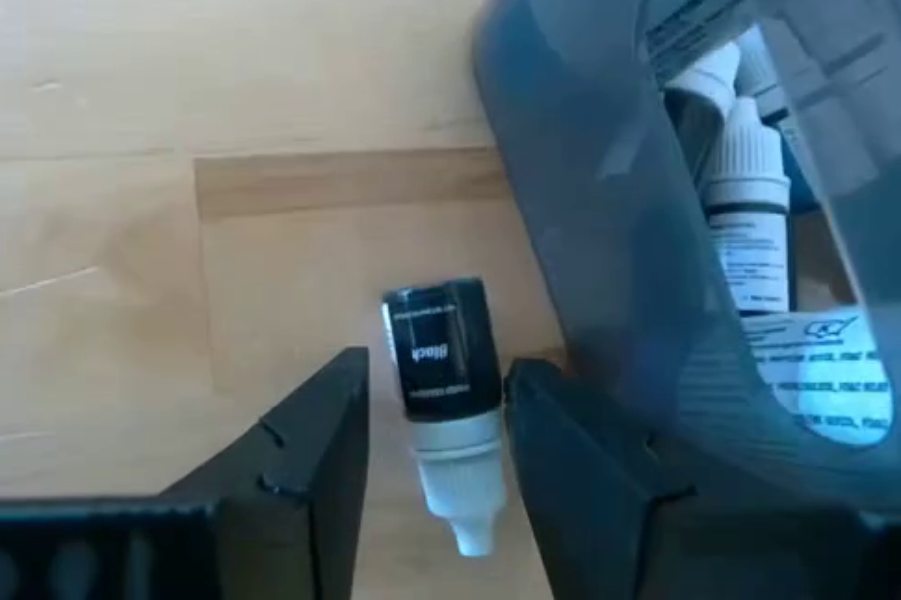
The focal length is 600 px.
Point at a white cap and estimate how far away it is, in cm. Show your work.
Location: (744, 179)
Edges: (744, 202), (747, 98)
Size in pixels = √((747 - 744)² + (202 - 98)²) = 104 px
Real size ≈ 2.0 cm
Distance = focal length · real size / size in pixels = 600 · 2.0 / 104 = 11.5 cm
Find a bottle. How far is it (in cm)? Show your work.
Location: (433, 314)
Edges: (410, 428), (498, 411)
Size in pixels = √((498 - 410)² + (428 - 411)²) = 90 px
Real size ≈ 1.5 cm
Distance = focal length · real size / size in pixels = 600 · 1.5 / 90 = 10.0 cm
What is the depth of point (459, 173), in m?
0.120
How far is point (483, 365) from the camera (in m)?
0.102
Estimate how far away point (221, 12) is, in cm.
11.0
